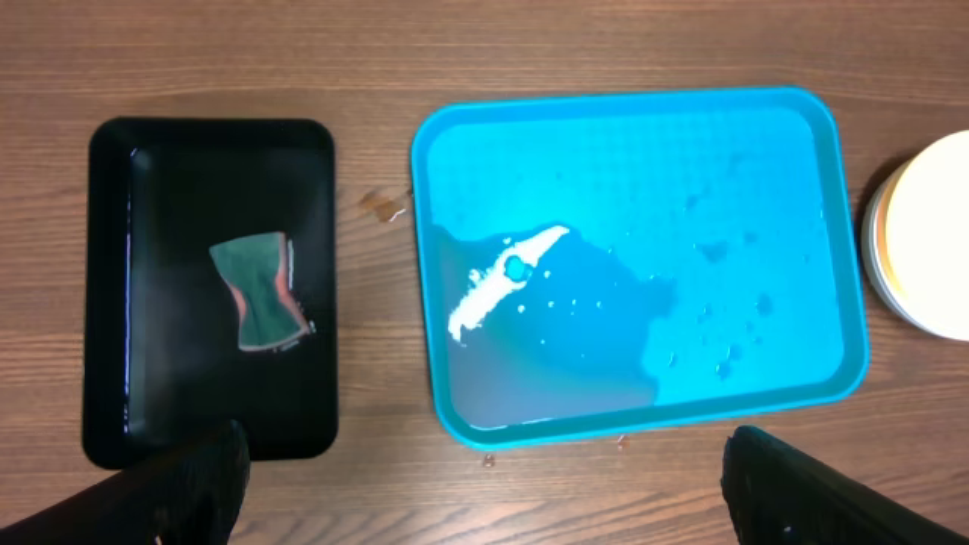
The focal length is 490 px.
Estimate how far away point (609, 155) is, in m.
0.46
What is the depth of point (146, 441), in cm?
40.0
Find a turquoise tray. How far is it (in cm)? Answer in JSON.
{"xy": [641, 285], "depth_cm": 45.7}
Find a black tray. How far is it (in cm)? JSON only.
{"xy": [203, 182], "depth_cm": 41.9}
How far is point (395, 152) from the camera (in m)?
0.44
